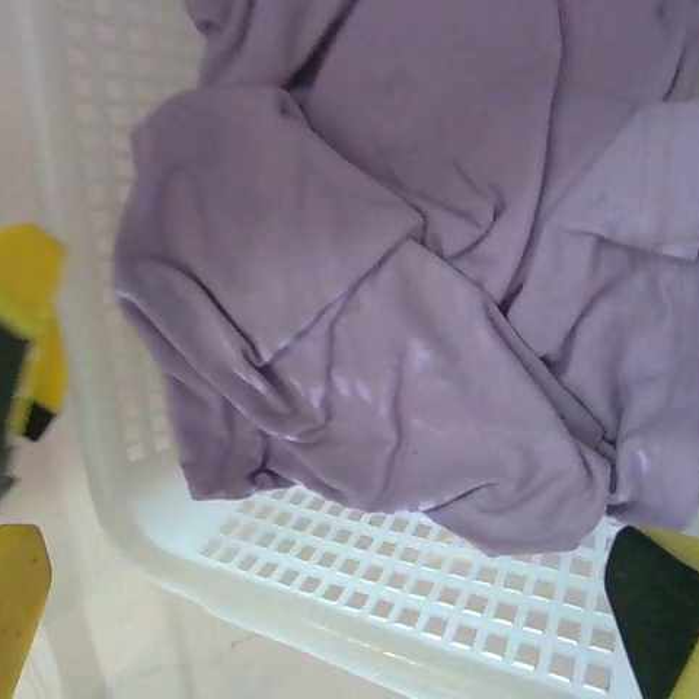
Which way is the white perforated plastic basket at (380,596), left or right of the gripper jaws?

right

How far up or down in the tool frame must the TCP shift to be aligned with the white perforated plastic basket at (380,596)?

down by 0.111 meters

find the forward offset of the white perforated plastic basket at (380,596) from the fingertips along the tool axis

0.085 meters

